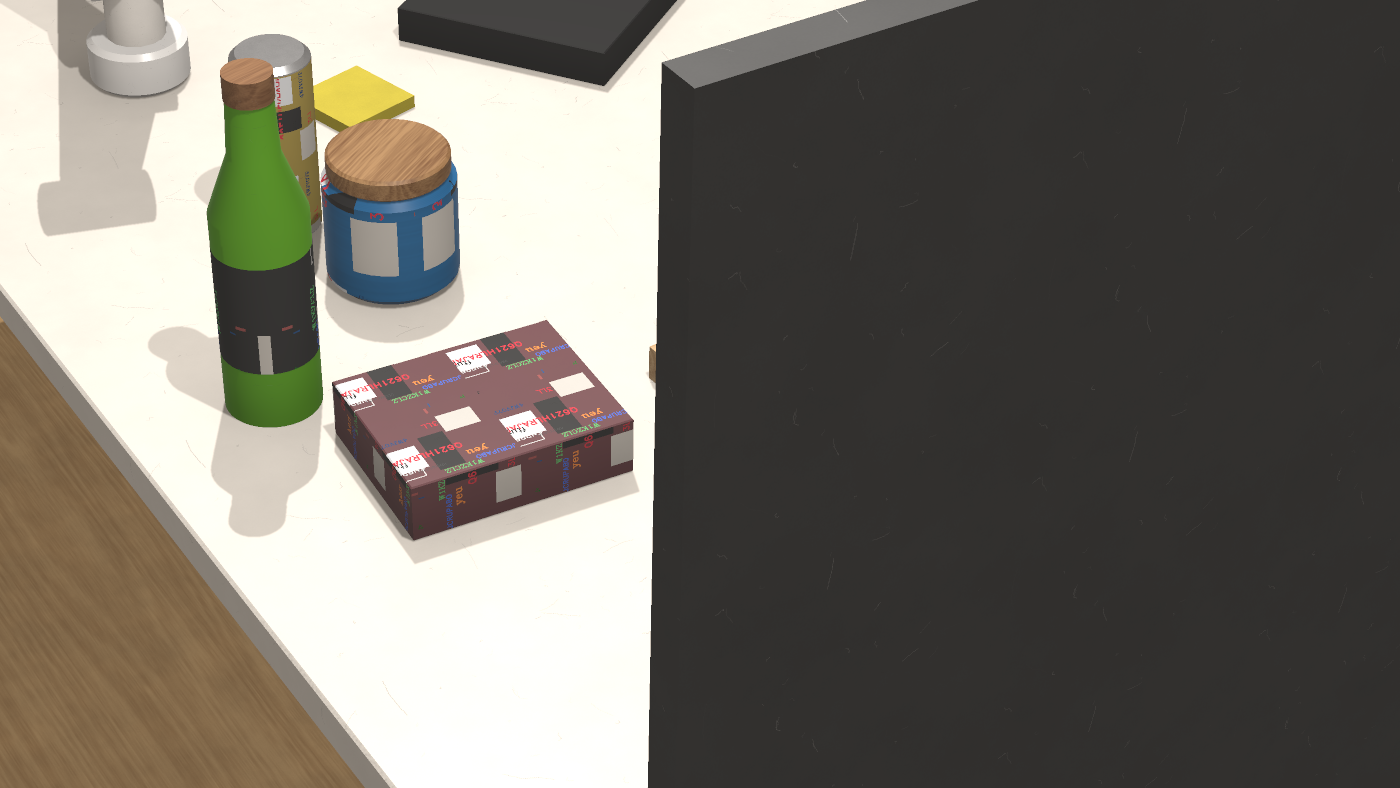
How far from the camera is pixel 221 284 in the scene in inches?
63.28

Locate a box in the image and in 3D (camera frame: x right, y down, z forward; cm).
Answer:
(482, 428), at (-12.7, 2.0, 159.9)

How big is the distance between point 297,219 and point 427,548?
206mm

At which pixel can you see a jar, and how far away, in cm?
(390,211), 171.8 cm

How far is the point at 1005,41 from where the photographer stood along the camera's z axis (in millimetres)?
967

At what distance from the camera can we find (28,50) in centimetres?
201.8

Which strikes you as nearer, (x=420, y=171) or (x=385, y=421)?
(x=385, y=421)

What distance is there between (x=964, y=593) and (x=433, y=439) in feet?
1.757

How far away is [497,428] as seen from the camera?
159.9 cm

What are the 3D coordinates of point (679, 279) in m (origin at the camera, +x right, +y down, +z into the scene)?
(-0.007, -0.040, 0.946)

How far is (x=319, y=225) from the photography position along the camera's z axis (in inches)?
72.08

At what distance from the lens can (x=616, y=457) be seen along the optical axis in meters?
1.620

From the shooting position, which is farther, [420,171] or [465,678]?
[420,171]

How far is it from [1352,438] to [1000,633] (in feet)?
0.660

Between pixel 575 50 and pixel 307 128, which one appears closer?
pixel 307 128

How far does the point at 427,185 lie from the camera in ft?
5.651

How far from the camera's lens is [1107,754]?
49.46 inches

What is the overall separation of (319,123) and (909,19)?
1.068 m

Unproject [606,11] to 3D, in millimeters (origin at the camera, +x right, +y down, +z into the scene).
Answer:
(-70, -284, 2030)
